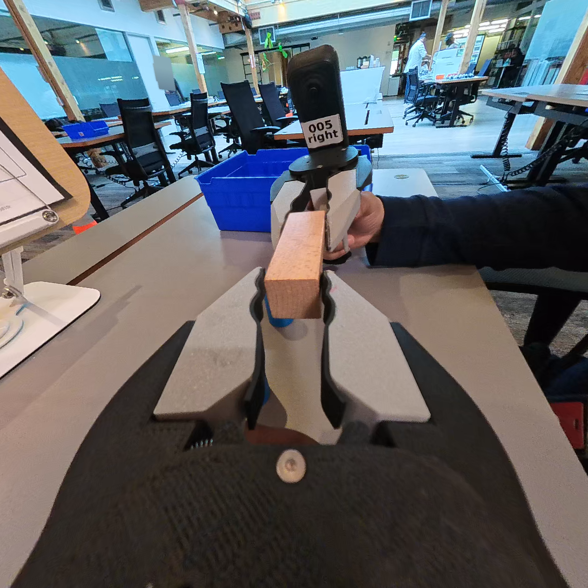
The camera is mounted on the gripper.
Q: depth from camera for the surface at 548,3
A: Roughly 400.8 cm
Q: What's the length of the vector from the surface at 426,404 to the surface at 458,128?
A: Roughly 637.2 cm
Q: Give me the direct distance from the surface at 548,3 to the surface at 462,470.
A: Roughly 742.2 cm
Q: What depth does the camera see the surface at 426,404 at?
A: Roughly 6.6 cm
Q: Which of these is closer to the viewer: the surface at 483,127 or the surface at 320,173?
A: The surface at 320,173
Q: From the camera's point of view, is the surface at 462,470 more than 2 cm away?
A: Yes
